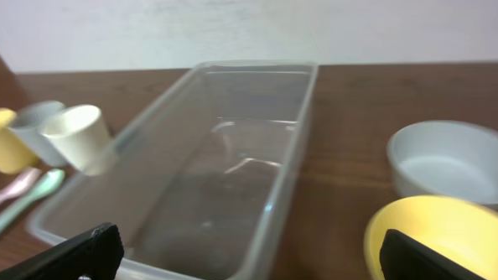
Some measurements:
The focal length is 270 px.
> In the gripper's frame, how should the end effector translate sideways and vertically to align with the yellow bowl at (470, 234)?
It's 18.8 centimeters right and 8.9 centimeters down.
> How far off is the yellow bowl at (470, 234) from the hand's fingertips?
Estimated at 23.4 centimeters.
